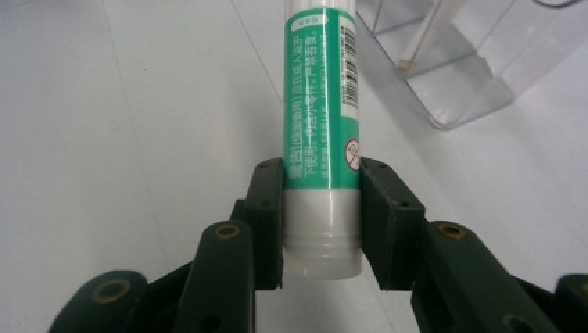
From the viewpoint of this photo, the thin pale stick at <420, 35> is 16.5 cm away.
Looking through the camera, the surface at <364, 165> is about 8.5 cm away.
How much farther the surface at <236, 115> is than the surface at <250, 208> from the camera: 11.9 cm.
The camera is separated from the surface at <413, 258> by 7.0 cm.
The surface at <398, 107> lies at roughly 18.6 cm from the camera.
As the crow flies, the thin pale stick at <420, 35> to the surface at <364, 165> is 11.9 cm.
